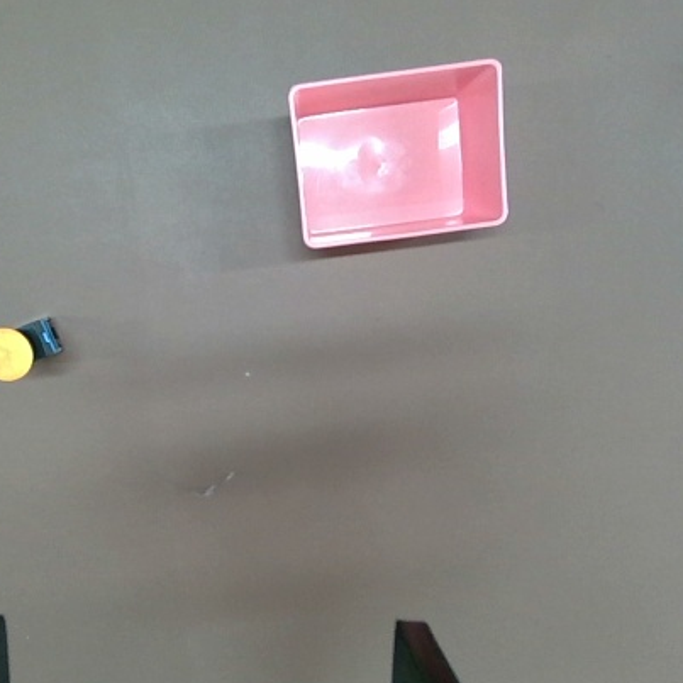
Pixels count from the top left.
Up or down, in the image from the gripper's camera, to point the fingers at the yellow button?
Up, in its own frame.
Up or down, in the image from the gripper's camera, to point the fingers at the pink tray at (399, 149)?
Up, in its own frame.
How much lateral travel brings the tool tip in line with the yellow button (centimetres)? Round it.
From here, 16 cm to the left.
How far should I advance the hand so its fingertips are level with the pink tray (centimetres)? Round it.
The pink tray: 37 cm.
